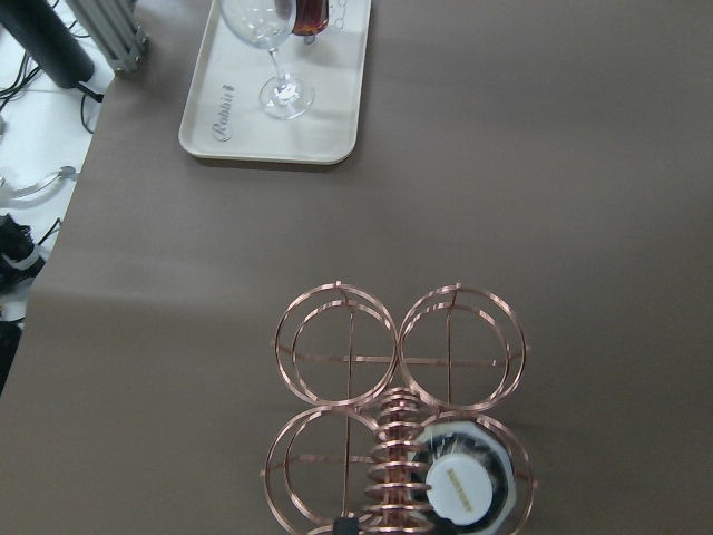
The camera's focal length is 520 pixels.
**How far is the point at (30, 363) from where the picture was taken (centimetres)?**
56.4 cm

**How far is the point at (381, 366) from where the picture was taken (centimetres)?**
53.7 cm

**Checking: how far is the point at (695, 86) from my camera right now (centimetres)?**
62.8 cm

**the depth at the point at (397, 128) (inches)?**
25.1 in

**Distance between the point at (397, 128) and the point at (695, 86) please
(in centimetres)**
36.7 cm

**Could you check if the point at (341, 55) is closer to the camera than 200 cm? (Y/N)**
Y

